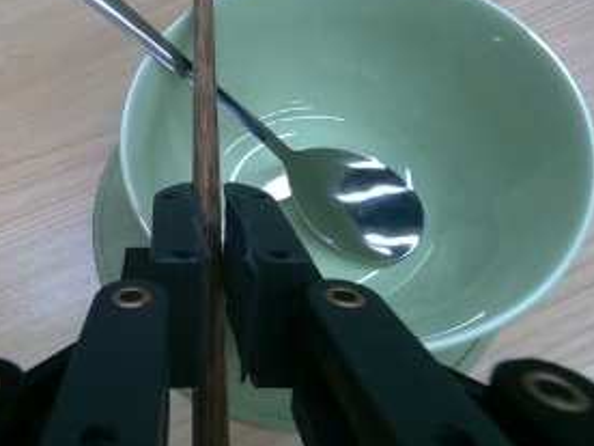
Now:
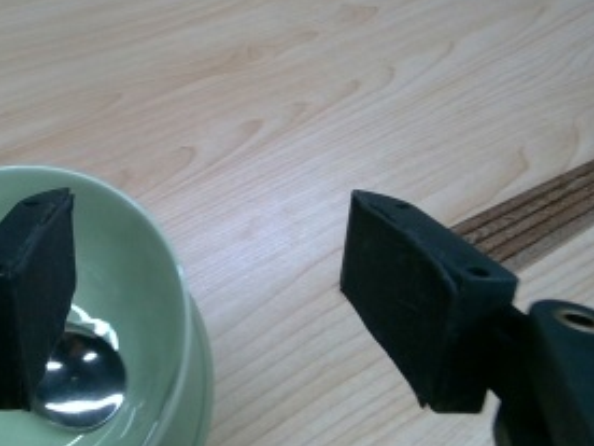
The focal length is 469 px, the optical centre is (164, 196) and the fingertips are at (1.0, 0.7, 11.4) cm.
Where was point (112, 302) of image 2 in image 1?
[399, 142]
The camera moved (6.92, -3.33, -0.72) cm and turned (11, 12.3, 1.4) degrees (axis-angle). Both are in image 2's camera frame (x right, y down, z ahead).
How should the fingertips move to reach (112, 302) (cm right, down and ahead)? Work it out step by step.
Same point in image 1: (399, 142)
Lens distortion: small
With the camera's turn undone = (399, 142) rotated by (-11, -12.3, -1.4) degrees = (283, 229)
Parallax in x = 283 - 112 = 171 px
Pixels from centre = 283 - 164 = 119 px
Depth = (focal length · move right - pixels from centre · move ahead) / parallax = (469 · 6.92 - 119 · (-0.72)) / 171 = (3245.48 - (-85.68)) / 171 = 3331.16 / 171 = 19.5 cm
Right of the camera = (x - centre x) · depth / focal length = (112 - 164) · 19.5 / 469 = -2.2 cm
Down from the camera = (y - centre y) · depth / focal length = (302 - 196) · 19.5 / 469 = 4.4 cm
From the fingertips = (right, down, depth) - fingertips = (-2.2, 4.4, 19.5) - (1.0, 0.7, 11.4) = (-3.2, 3.7, 8.1) cm
Would the fingertips close on that exact spot? no
